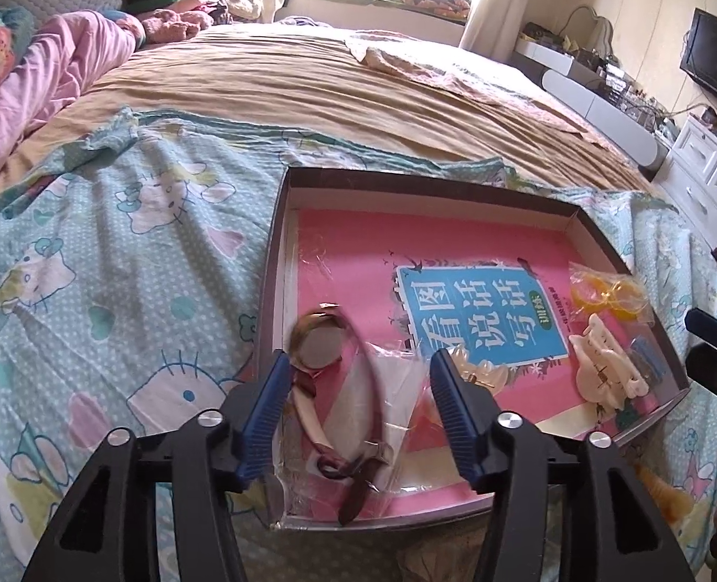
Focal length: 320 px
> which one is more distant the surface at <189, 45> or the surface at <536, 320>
surface at <189, 45>
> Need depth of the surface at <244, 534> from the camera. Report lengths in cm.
10.6
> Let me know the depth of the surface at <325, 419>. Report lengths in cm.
13.5
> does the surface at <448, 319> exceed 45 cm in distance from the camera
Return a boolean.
False
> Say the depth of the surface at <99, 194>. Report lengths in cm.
23.2
